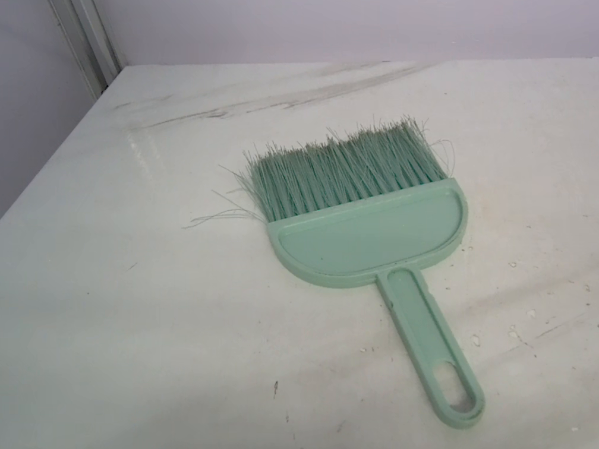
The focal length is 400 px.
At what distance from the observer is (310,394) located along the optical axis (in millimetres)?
172

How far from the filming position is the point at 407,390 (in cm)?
16.7

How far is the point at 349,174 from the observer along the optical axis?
0.259m

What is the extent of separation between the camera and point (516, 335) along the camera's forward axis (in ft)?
0.585

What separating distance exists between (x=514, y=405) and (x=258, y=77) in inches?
12.83

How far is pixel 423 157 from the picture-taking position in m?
0.265

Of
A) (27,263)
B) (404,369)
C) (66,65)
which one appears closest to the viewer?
(404,369)

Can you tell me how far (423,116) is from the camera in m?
0.313

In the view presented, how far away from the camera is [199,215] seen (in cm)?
26.1

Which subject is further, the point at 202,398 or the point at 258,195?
the point at 258,195

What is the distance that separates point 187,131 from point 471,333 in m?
0.253

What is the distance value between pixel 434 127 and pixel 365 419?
21.5 cm

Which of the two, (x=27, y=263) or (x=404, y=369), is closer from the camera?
(x=404, y=369)

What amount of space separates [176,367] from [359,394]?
0.087m

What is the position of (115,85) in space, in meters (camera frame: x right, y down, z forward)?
(-0.167, -0.118, 0.398)

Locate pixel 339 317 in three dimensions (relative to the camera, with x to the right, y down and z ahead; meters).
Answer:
(0.021, 0.044, 0.197)

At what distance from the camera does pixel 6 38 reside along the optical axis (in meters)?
0.332

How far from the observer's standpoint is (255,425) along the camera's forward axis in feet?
0.543

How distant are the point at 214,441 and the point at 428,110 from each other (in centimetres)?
26.9

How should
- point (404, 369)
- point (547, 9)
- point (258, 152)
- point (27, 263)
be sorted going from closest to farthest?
point (404, 369), point (27, 263), point (258, 152), point (547, 9)

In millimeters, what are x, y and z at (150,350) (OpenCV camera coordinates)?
(-71, 58, 197)

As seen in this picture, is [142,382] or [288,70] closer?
[142,382]

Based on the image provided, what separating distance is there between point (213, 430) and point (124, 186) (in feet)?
0.597
